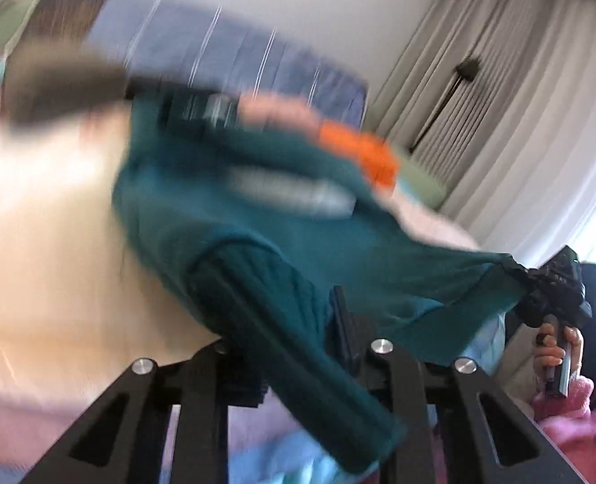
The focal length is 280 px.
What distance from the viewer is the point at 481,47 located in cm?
105.5

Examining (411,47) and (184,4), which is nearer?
(184,4)

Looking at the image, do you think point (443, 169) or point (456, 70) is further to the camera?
point (443, 169)

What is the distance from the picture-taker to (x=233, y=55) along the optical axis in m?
1.037

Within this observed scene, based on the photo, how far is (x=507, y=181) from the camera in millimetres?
1099

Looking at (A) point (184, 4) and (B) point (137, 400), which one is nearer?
(B) point (137, 400)

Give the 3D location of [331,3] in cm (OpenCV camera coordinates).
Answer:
(19.2, -139.3, 117.1)

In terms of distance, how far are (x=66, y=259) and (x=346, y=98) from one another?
1567 mm

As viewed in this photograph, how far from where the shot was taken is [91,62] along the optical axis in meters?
0.294

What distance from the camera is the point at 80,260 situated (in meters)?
0.175

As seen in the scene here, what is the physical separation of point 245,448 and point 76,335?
5.25 inches

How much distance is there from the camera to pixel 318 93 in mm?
1316

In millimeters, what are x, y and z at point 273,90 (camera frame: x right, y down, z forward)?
(-120, -720, 1179)

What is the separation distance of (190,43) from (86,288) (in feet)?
3.956

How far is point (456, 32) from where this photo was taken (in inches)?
46.99

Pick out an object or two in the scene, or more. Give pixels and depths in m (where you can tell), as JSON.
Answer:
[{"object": "orange garment", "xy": [364, 152], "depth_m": 0.698}, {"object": "cream blanket", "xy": [30, 226]}, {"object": "teal sweater", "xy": [221, 226]}]

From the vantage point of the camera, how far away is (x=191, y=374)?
6.9cm

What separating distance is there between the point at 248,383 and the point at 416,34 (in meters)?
2.239
